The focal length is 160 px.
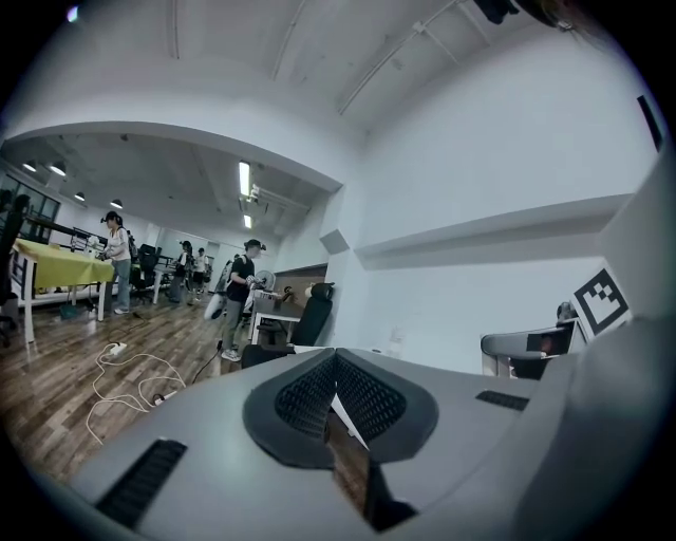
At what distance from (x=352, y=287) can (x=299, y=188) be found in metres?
2.763

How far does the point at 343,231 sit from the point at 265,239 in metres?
4.656

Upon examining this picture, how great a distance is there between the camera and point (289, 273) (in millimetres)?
4176

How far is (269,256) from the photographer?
5398 mm

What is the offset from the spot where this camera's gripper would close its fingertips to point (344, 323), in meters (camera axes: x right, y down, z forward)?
(0.063, 0.372, 1.166)

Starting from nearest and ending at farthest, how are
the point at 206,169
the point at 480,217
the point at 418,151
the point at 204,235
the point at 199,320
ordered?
the point at 480,217, the point at 418,151, the point at 199,320, the point at 206,169, the point at 204,235

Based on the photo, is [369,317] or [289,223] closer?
[369,317]

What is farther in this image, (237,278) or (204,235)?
(204,235)

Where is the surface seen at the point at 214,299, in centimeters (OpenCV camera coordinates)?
(-152.7, 34.4, 171.5)

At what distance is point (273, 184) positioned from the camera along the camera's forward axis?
3.136 meters

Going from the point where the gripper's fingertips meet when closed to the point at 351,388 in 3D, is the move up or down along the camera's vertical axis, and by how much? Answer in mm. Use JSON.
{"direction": "down", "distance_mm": 20}

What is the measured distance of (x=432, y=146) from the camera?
774mm

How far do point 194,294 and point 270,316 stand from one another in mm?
4037

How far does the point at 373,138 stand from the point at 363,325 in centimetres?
199.5

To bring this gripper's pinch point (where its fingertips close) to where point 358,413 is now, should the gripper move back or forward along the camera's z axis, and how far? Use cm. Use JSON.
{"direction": "back", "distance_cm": 3.2}

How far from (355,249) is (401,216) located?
1.634ft

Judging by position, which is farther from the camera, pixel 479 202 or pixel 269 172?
pixel 269 172

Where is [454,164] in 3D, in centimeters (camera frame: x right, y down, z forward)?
(62.7, -57.3, 63.3)

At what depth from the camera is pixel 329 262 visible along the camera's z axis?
1.653m

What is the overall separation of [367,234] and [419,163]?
63.0 centimetres

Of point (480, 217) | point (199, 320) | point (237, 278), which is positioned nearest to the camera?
point (480, 217)

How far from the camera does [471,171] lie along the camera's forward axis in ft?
1.801

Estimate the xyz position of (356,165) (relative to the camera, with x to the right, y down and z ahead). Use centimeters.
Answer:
(21.9, -115.9, 153.0)

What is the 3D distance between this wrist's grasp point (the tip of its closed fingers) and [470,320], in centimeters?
78.6

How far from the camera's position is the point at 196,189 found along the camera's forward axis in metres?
3.794

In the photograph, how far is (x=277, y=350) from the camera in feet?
2.968

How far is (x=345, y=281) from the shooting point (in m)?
1.300
